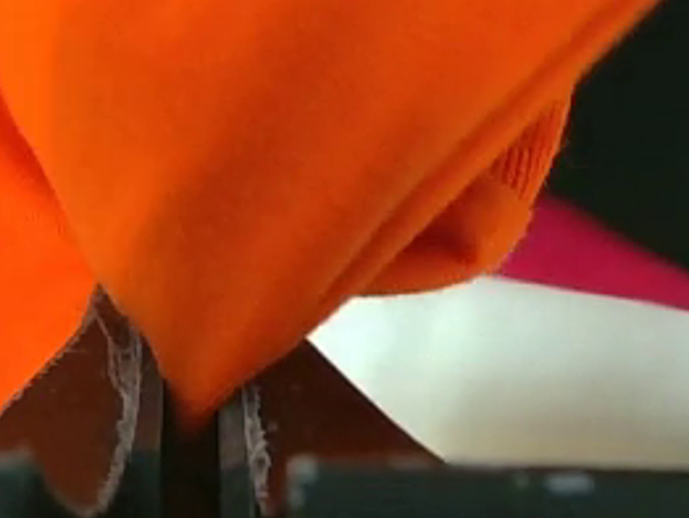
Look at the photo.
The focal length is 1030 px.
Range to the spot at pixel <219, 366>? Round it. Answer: 10 cm
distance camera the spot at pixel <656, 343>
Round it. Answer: 34 cm
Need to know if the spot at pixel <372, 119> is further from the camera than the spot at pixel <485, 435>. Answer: No
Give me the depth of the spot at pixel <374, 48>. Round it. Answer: 11 cm
